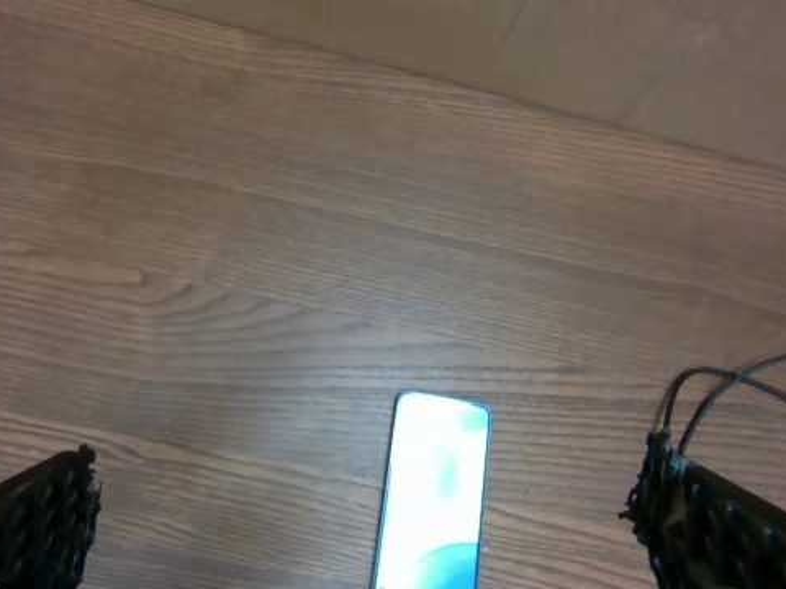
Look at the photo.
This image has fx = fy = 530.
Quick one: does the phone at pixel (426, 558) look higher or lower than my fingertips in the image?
lower
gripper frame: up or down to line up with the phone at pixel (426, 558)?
down
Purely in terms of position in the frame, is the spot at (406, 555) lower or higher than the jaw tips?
lower
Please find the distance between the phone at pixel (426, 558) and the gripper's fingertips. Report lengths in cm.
33.4
